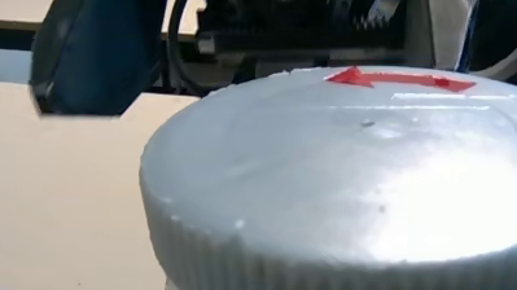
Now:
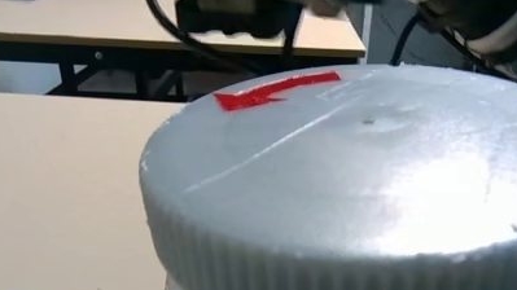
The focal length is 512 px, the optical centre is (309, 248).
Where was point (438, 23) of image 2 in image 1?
moved
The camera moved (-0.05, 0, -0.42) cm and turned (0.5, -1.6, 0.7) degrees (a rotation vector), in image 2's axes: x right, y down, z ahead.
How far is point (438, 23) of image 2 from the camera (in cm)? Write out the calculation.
Match in image 1: it moved, so can't triangulate
Depth by eye ≈ 29.2 cm
